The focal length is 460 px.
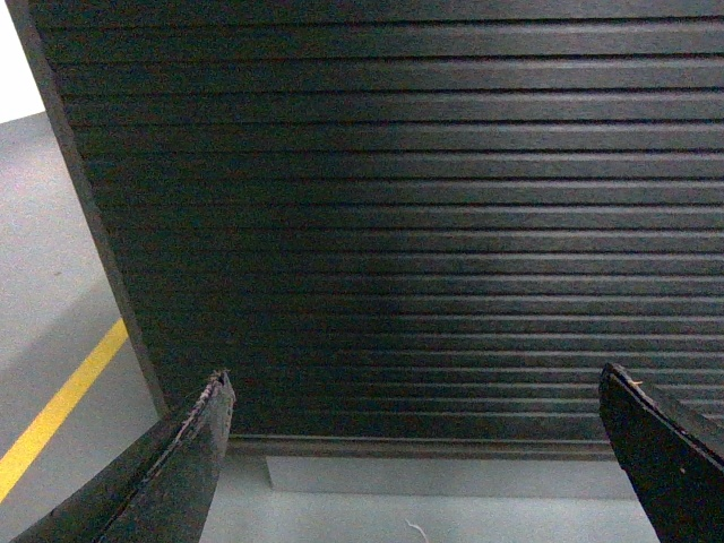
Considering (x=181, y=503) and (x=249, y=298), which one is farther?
(x=249, y=298)

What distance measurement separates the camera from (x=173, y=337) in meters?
0.482

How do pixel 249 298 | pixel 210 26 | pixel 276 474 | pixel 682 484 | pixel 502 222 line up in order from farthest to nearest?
1. pixel 276 474
2. pixel 249 298
3. pixel 502 222
4. pixel 210 26
5. pixel 682 484

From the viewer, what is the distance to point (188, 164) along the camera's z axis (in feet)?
1.265

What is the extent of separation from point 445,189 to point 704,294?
27.9 cm

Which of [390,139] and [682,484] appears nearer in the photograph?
[682,484]

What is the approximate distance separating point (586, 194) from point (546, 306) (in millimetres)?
116

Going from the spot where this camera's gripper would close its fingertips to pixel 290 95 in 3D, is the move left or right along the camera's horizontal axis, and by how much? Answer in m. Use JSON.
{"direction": "left", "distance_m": 0.072}

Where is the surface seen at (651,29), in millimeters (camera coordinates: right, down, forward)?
(198, -181, 319)

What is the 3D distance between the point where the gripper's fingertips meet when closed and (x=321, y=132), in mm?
306

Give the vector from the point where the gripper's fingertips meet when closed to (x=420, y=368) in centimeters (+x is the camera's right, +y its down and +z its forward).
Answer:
(4.4, 7.0, 39.7)

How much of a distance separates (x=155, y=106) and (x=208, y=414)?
0.351 metres

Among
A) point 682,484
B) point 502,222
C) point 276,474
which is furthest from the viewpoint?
point 276,474

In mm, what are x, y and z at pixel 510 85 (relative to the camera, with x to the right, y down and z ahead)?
(105, -150, 342)

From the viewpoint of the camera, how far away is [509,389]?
507mm

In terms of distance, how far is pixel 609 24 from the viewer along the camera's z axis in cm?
31.9

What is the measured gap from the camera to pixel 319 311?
1.506 feet

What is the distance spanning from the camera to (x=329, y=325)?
0.468 meters

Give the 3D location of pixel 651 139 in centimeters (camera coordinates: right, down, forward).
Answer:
(22.2, -11.5, 35.7)

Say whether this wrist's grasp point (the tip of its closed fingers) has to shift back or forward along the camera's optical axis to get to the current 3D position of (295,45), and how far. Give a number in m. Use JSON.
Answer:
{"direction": "forward", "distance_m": 0.232}

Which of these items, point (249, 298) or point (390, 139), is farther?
point (249, 298)

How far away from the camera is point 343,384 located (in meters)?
0.514

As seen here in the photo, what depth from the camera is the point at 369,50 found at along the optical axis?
331mm

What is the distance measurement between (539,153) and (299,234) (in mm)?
217

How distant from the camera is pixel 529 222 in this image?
401mm

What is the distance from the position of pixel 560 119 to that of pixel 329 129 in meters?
0.181
